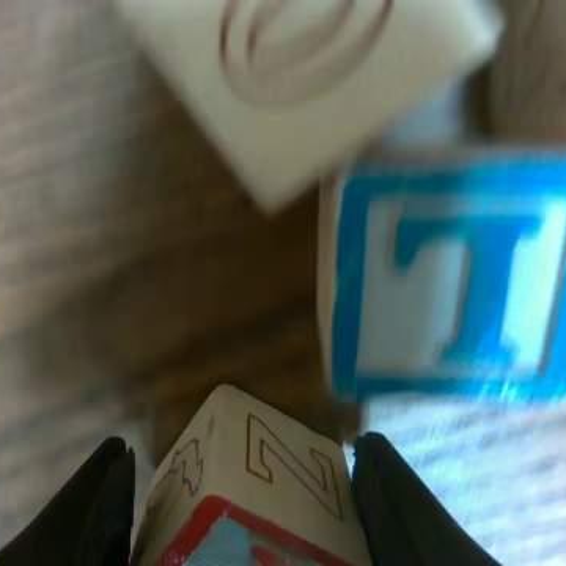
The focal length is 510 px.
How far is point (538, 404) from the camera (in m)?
0.095
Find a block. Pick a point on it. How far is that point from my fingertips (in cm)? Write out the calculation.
Where the fingertips would meet: pixel (227, 465), depth ≈ 9.5 cm
Block: pixel (463, 238), depth ≈ 5.7 cm
Ahead = object depth − fingertip depth = 5.7 − 9.5 = -3.8 cm
Right of the fingertips ≈ 2.7 cm
Down from the fingertips ≈ -3.9 cm
Straight-line distance = √(ahead² + right² + down²) = √((-3.8)² + 2.7² + (-3.9)²) = 6.1 cm
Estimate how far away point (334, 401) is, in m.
0.100
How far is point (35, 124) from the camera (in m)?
0.088
